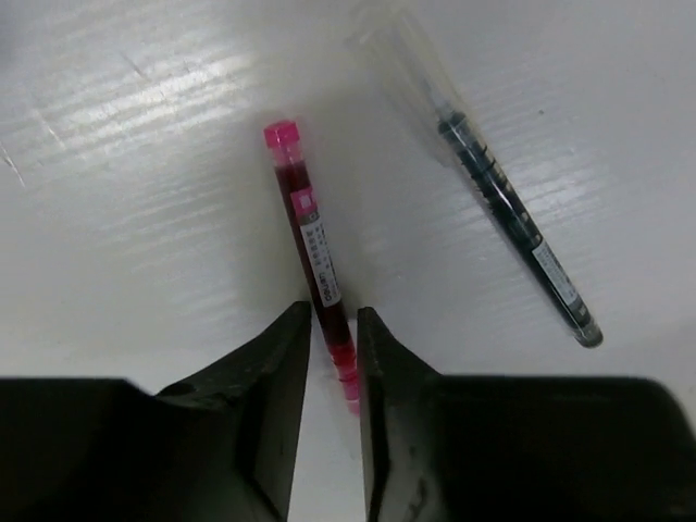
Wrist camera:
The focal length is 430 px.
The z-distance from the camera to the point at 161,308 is 5.6 inches.
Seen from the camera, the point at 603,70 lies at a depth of 4.9 inches.
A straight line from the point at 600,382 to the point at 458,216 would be 4.3 inches long.
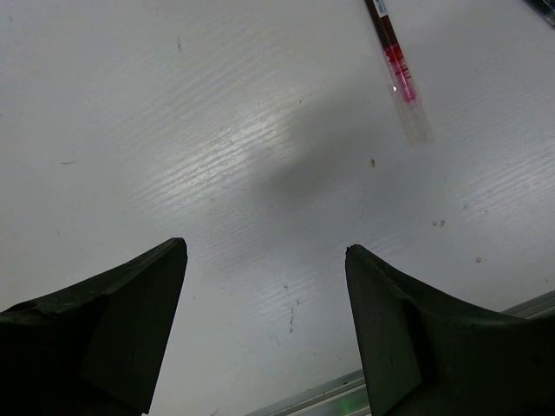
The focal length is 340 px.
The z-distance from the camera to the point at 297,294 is 10.1 inches.
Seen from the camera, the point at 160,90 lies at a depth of 9.0 inches.
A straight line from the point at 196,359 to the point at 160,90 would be 8.2 inches long.
